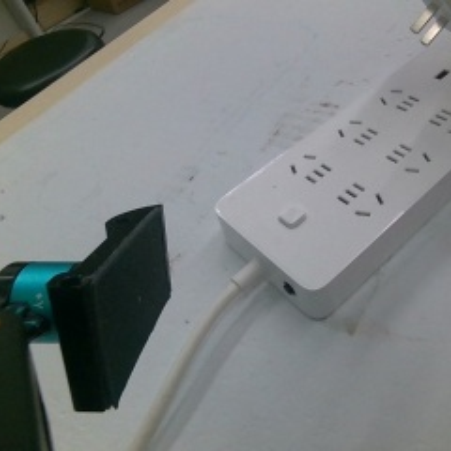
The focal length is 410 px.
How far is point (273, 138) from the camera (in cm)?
31.6
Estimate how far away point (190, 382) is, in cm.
20.4
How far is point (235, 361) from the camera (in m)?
0.207
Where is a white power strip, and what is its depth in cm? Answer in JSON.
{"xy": [382, 170], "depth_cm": 23.5}
